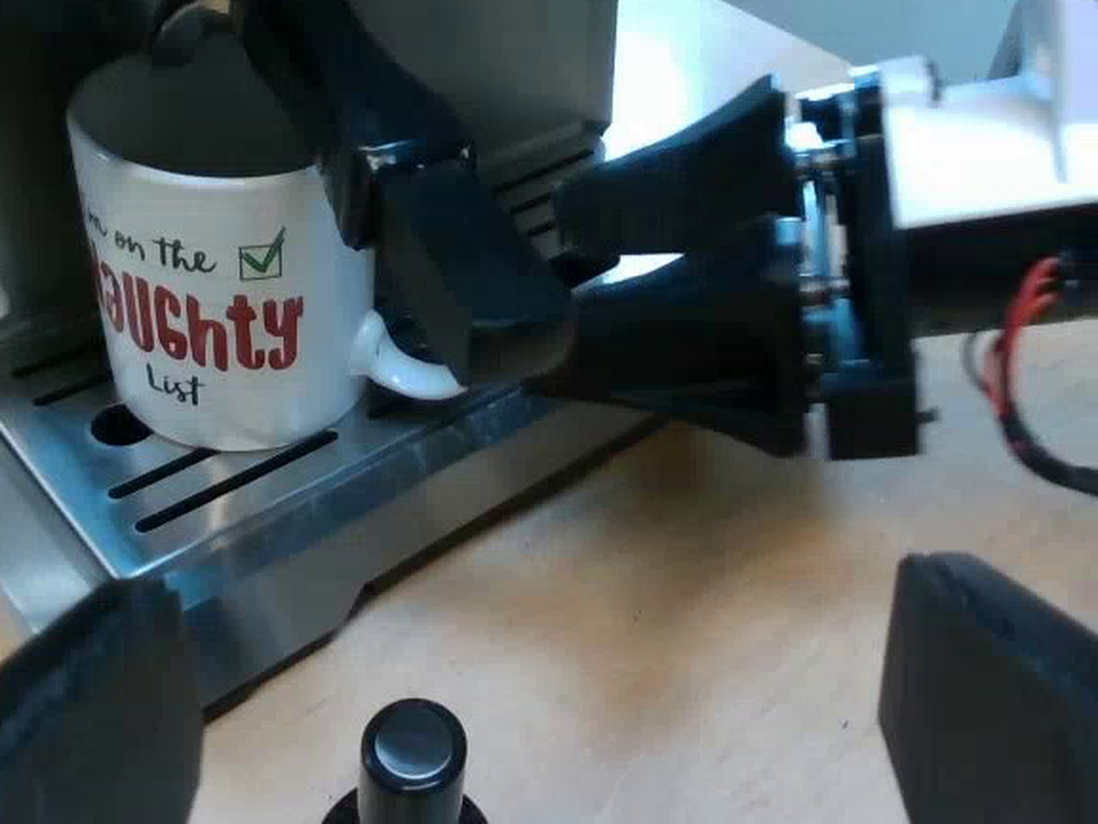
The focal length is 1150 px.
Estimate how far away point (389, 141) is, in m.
0.211
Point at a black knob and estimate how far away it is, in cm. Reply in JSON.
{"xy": [415, 743], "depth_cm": 26.5}
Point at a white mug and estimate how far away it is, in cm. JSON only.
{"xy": [246, 337], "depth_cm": 31.3}
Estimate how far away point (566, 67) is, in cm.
48.2
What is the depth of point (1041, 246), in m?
0.260
